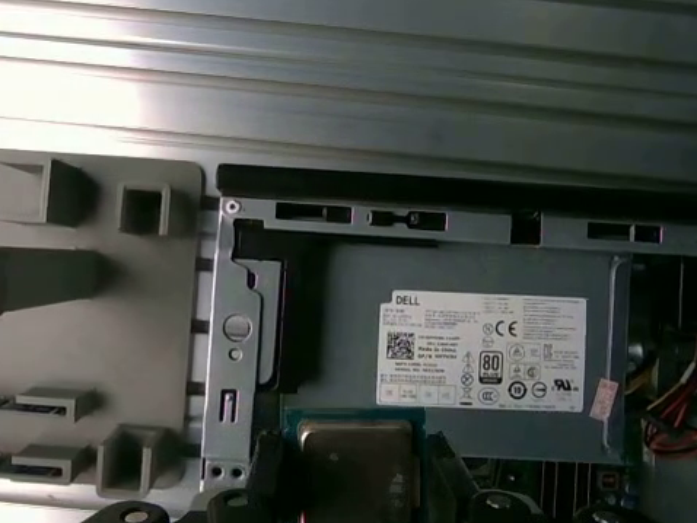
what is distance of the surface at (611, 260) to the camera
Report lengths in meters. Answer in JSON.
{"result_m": 0.222}
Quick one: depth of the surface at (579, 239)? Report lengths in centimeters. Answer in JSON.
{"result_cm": 21.2}
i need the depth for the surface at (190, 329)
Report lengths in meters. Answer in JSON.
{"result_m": 0.364}
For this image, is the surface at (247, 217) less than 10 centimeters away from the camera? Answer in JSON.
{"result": false}
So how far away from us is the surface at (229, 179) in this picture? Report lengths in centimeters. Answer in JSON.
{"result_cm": 19.7}
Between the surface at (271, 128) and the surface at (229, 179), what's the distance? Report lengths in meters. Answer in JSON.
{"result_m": 0.180}
